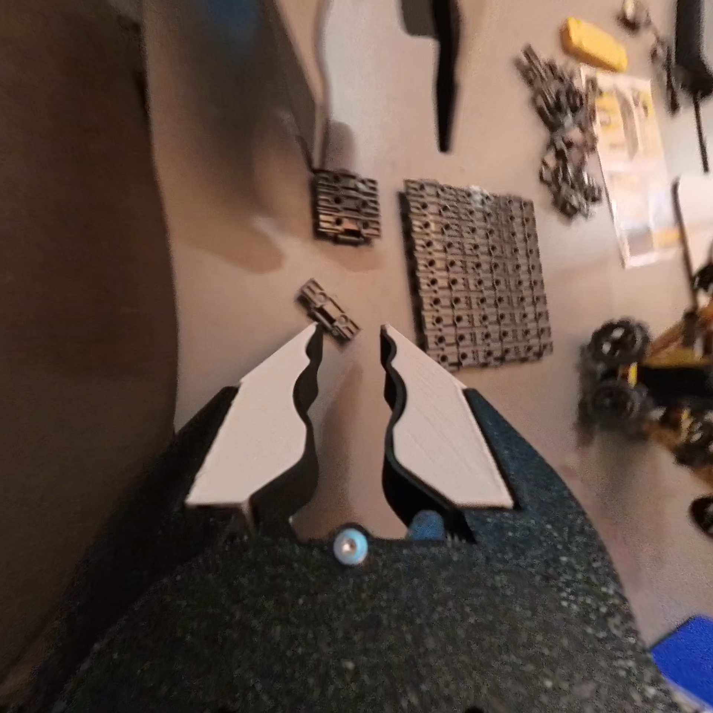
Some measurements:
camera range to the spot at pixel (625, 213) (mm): 293
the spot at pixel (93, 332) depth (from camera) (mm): 109
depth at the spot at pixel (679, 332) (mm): 238
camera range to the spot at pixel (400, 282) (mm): 185
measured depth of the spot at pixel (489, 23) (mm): 235
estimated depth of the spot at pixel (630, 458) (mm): 264
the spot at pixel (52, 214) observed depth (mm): 104
